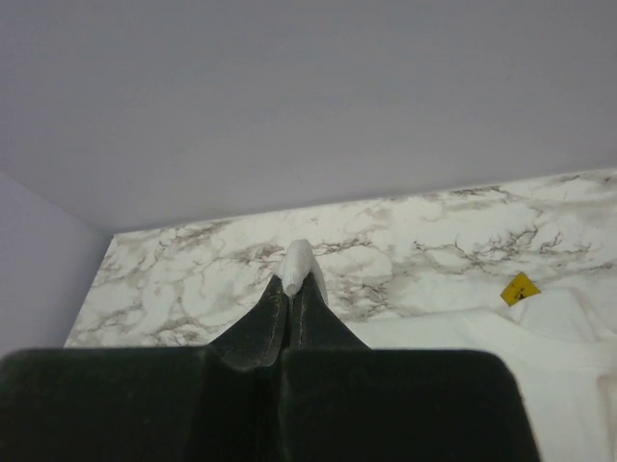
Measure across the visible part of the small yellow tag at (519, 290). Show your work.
True size ~ 3.8 cm
Endpoints: (506, 302), (531, 281)
Apparent size = sqrt((531 - 506)**2 + (302 - 281)**2) = 33 px
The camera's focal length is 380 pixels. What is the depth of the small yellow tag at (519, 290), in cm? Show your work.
Depth = focal length * true size / apparent size = 380 * 3.8 / 33 = 43.8 cm
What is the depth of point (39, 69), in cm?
46.0
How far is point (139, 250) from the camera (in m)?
0.758
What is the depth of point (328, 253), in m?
0.566
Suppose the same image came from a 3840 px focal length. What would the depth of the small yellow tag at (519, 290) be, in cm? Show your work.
Depth = focal length * true size / apparent size = 3840 * 3.8 / 33 = 442.2 cm
